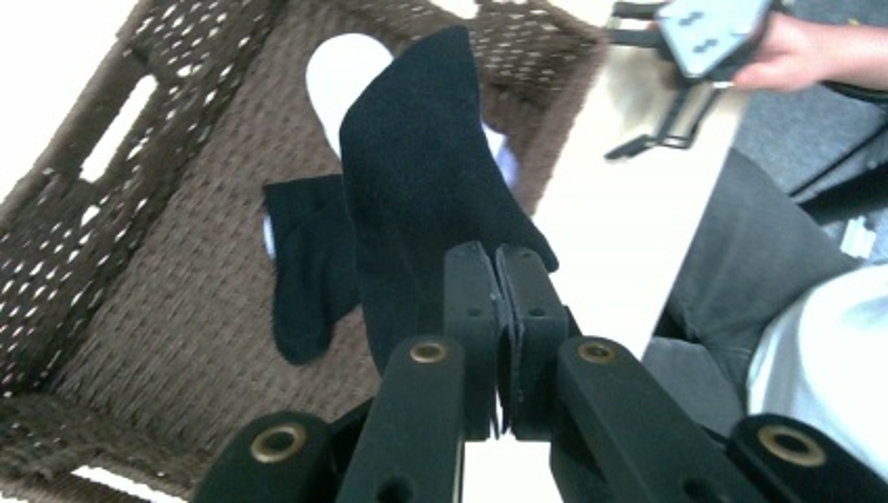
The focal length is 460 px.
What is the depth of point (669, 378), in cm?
54.7
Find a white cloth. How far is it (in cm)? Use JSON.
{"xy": [817, 372], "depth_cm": 44.5}
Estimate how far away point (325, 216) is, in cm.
36.2
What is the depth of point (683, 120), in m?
0.391
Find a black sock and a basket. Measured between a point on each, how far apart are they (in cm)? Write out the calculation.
Black sock: pixel (315, 288), depth ~ 35.1 cm
Basket: pixel (145, 367), depth ~ 34.1 cm
Difference in the image plane ~ 14.0 cm
Depth difference = 35.1 - 34.1 = 1.0 cm
Distance = sqrt(difference in the image plane**2 + depth difference**2) = sqrt(14.0**2 + 1.0**2) = 14.0 cm
